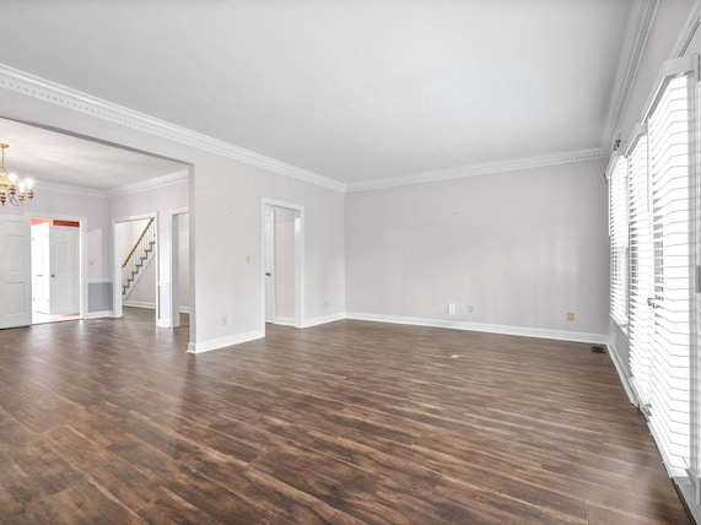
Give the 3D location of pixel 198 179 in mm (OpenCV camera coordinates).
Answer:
(-1964, -1067, 4551)

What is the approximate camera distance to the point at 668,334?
5.89 ft

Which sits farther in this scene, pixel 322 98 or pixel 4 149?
pixel 4 149

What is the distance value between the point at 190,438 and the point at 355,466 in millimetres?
1130

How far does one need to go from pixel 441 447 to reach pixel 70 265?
8.86 m

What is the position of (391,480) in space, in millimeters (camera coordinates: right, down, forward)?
(213, 1166, 1946)

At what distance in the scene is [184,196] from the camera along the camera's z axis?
6.37 m

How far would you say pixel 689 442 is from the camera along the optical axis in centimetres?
166

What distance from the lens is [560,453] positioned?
2259 mm

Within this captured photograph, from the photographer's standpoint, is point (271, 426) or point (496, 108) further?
point (496, 108)

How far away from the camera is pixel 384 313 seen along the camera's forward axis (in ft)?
23.2

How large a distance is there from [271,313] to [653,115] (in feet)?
20.3

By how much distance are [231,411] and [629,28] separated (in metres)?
3.99

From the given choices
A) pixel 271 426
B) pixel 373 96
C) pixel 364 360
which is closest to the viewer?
pixel 271 426

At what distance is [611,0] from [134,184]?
7634 millimetres

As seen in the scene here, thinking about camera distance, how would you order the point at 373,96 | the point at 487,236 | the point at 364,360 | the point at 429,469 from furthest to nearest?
1. the point at 487,236
2. the point at 364,360
3. the point at 373,96
4. the point at 429,469

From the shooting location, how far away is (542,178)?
5.70m

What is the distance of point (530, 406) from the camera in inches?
117

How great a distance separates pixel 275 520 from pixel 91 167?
20.7ft

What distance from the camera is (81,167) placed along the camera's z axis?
18.8ft

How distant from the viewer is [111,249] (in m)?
7.74

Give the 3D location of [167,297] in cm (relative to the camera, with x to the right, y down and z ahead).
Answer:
(-336, 64, 646)

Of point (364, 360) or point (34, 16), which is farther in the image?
point (364, 360)
